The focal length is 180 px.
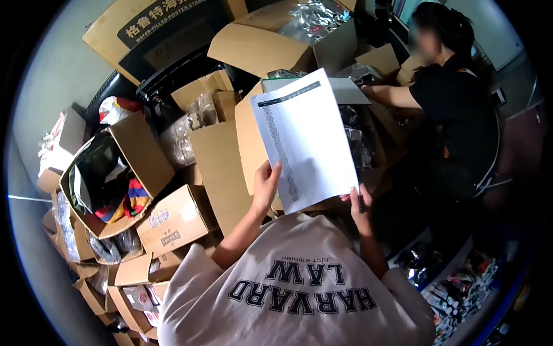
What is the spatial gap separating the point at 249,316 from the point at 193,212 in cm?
56.6

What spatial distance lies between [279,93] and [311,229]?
33.9 cm

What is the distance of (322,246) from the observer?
33.5 cm

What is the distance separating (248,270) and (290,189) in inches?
8.35

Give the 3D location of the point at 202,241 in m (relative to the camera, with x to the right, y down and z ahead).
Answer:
(-0.371, 0.340, 0.793)

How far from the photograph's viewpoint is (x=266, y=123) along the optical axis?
41.4 centimetres

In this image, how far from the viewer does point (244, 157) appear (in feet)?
1.85

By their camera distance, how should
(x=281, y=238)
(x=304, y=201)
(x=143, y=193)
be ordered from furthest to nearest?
(x=143, y=193)
(x=304, y=201)
(x=281, y=238)

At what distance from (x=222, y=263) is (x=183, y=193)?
0.44 meters

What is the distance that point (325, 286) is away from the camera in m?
0.22

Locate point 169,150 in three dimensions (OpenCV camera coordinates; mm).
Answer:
(-511, -107, 738)

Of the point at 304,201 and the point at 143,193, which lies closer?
the point at 304,201

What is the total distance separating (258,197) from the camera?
379 mm

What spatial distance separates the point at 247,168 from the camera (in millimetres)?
556

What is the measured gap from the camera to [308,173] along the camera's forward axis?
428 millimetres

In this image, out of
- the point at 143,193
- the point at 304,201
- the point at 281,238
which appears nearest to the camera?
the point at 281,238

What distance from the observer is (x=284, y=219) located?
0.41 meters

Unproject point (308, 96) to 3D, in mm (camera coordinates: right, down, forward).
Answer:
(71, -175, 379)

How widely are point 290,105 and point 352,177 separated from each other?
224mm

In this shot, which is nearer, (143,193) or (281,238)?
(281,238)

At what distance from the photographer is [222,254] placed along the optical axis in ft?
1.12

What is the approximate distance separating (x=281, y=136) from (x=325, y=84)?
0.16 metres
